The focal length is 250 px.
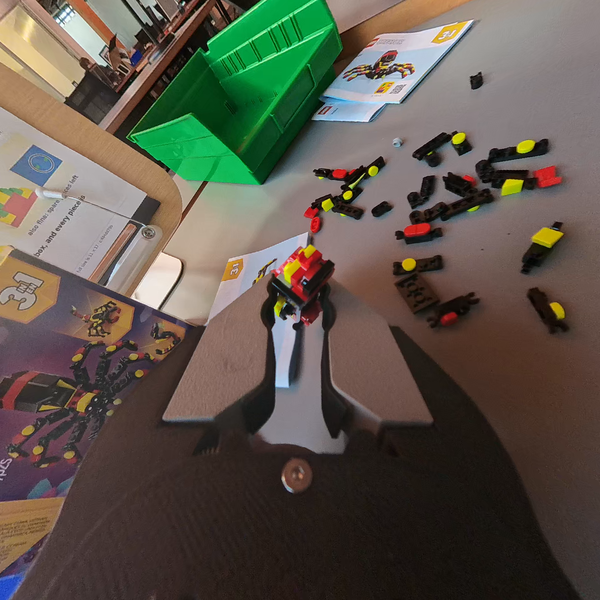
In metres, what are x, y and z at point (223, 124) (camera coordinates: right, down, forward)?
(-0.153, -0.350, 0.503)

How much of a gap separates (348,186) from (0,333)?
0.263 metres

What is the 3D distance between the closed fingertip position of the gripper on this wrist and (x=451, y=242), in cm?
9.8

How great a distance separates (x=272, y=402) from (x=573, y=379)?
0.126 meters

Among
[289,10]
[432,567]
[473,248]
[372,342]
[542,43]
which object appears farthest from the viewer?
[289,10]

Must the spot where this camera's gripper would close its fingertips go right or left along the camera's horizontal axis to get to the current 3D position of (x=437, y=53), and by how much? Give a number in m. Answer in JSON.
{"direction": "right", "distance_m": 0.136}

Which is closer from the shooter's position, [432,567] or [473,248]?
[432,567]

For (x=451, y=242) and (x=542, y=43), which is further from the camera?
(x=542, y=43)

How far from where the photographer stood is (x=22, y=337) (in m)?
0.155

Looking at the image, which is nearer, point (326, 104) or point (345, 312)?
point (345, 312)

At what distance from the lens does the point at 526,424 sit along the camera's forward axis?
107 millimetres

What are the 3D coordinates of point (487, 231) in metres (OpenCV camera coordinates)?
(0.112, -0.041, 0.151)

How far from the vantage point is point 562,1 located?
199 mm

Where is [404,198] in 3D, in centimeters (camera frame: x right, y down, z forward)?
(8.0, -7.8, 19.4)

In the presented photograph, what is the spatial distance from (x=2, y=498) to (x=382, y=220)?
317mm

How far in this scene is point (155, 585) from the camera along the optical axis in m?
0.038

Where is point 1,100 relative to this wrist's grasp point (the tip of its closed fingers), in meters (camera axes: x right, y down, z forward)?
(-0.261, -0.159, 0.068)

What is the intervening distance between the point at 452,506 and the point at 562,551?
0.304 ft

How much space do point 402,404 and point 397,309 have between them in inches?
3.92

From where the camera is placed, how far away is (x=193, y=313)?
27.3cm

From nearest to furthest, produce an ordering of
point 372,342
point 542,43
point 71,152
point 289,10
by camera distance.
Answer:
point 372,342
point 542,43
point 71,152
point 289,10

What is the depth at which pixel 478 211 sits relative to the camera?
0.159 metres

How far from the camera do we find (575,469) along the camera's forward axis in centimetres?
9.5

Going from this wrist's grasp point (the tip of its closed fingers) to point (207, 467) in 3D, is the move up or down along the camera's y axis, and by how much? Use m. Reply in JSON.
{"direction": "down", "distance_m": 0.049}

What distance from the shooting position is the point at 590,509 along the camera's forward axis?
0.089 metres

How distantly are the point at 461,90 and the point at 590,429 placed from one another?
0.257 m

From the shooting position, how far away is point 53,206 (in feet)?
0.755
